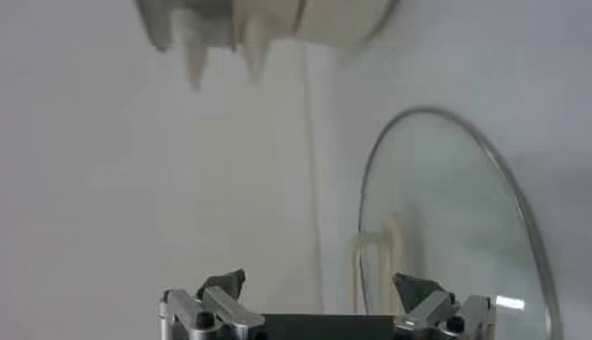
The depth of the cover @ [454, 238] is 0.29 metres.
The straight-line distance between the cover @ [454, 238] and the point at [568, 264] is 0.10 metres.
The Euclidean distance from the point at [492, 57] to the point at [562, 238] measures 0.12 metres.
Measured from the camera, the point at [568, 264] is 0.20 metres away.
From the viewpoint, the point at [402, 188] is farther than the point at [562, 238] by approximately 0.17 metres.
The point at [359, 133] and the point at [37, 317] sit about 0.61 metres from each other.
